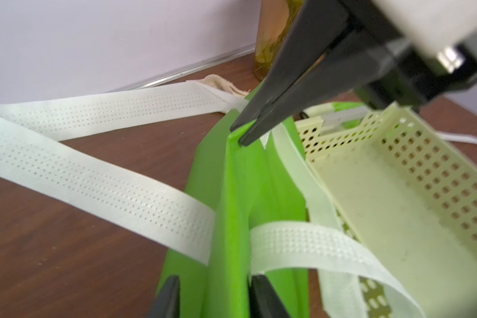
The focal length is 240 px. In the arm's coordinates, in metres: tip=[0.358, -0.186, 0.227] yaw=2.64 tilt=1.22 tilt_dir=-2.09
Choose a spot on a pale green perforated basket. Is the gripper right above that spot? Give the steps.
Pale green perforated basket: at (466, 247)
Spot straight below the gripper: (211, 277)
Offset right in the picture ~ 0.348 m
Offset up in the picture ~ 0.093 m
Picture right, in the arm's axes = (cos(yaw), sin(yaw)) = (cos(2.64), sin(2.64)) = (-0.877, 0.481)
Picture up, in the arm's axes = (-sin(yaw), cos(yaw)) = (-0.481, -0.877)
Move = offset right * picture right + offset up * picture up = 0.348 * (-0.877, 0.481) + 0.093 * (-0.481, -0.877) = (-0.350, 0.086) m
Goal = tip + move = (0.358, -0.186) + (-0.350, 0.086) = (0.008, -0.100) m
Length of the move = sqrt((-0.350)**2 + 0.086**2) = 0.360 m
Lined up (within 0.02 m)? 0.360 >= 0.02, so no
